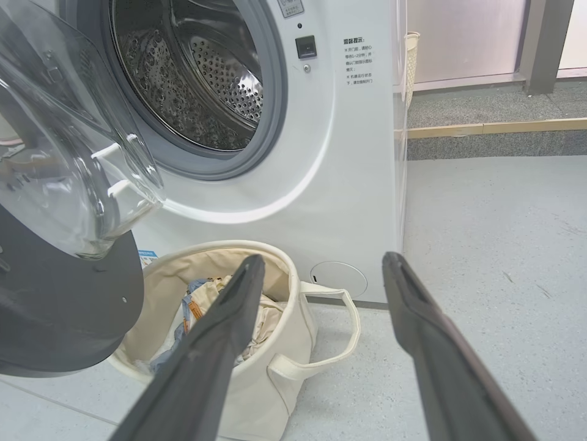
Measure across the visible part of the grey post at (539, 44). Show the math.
True size: about 12.3 cm
Edge pixels: (523, 42), (562, 48)
Size in pixels = sqrt((562 - 523)^2 + (48 - 42)^2) = 39 px
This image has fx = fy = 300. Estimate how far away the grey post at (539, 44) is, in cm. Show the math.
Distance = focal length * true size / size in pixels = 300 * 12.3 / 39 = 94.6 cm
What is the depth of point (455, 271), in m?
0.671
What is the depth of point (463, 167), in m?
0.997
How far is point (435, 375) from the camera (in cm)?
6.6
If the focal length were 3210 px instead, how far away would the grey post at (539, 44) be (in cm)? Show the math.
Distance = focal length * true size / size in pixels = 3210 * 12.3 / 39 = 1012.4 cm
